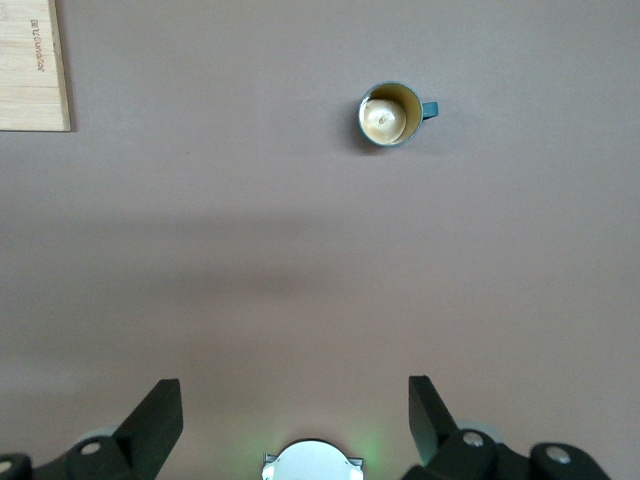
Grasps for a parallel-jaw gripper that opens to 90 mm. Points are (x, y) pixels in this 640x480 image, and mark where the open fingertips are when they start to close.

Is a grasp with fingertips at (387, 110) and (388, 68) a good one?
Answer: Yes

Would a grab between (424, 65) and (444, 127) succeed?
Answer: No

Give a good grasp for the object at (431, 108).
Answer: [[398, 111], [419, 87]]

